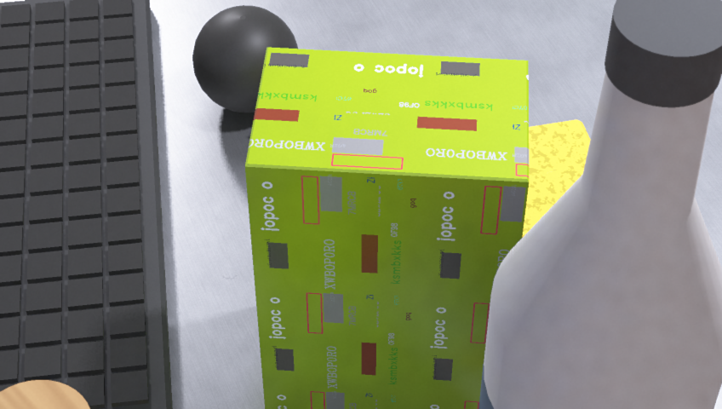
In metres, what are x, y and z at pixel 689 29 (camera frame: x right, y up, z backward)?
(0.082, 0.044, -0.357)

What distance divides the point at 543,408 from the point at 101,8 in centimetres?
46.4

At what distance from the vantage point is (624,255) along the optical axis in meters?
0.399

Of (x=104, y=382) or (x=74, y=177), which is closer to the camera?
(x=104, y=382)

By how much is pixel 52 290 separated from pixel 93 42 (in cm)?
17.7

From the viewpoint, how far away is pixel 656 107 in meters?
0.364

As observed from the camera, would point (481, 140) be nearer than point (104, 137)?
Yes

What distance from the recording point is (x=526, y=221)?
0.686 meters

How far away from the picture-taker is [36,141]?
738 mm

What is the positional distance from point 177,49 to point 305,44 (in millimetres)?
72

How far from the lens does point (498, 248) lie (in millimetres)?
547

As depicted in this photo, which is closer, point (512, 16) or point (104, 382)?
point (104, 382)

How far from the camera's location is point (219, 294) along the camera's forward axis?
2.257 ft

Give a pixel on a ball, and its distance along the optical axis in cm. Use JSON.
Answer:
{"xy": [237, 54], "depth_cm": 73.3}

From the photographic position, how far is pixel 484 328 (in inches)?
22.96

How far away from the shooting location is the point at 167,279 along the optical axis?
69.4cm

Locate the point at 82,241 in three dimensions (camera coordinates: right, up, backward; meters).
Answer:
(-0.134, -0.018, -0.688)

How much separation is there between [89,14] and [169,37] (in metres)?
0.046
